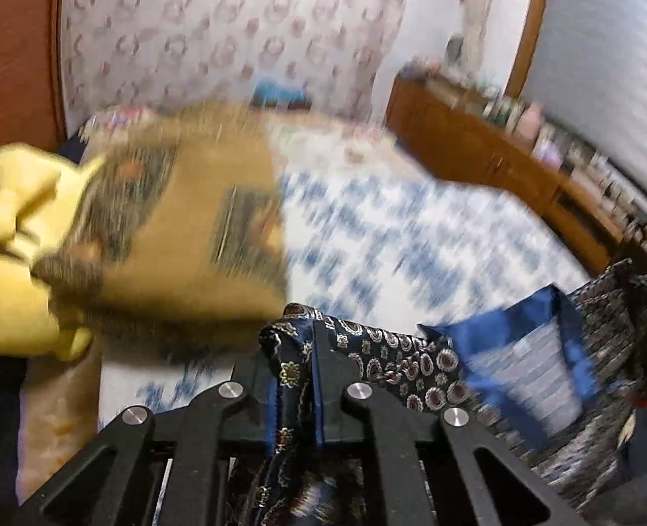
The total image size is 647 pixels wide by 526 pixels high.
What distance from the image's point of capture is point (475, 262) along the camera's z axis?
1.141ft

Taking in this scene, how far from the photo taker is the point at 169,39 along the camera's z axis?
1.33 meters

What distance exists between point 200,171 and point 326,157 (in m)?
0.92

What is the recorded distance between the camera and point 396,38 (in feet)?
5.85

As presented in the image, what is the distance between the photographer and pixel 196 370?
0.19 meters

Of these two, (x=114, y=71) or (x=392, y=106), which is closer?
(x=114, y=71)

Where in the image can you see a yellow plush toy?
(10, 269)

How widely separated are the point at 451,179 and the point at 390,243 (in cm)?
163.5

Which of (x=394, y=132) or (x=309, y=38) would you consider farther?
(x=394, y=132)

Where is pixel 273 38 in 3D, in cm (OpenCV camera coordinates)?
(-28.0, -139.9, 157.1)

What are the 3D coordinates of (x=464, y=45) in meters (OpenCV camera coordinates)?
(1.043, -1.507, 1.656)

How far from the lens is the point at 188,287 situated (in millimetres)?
170

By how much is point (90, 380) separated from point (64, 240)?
28.6 centimetres

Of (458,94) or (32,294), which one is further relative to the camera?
(458,94)

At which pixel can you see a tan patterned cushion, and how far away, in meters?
(192, 218), 0.214 meters

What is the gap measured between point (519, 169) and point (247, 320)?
5.158 ft

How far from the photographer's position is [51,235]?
13.46 inches

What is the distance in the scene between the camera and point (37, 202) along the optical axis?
330 mm

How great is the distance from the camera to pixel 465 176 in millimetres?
1616
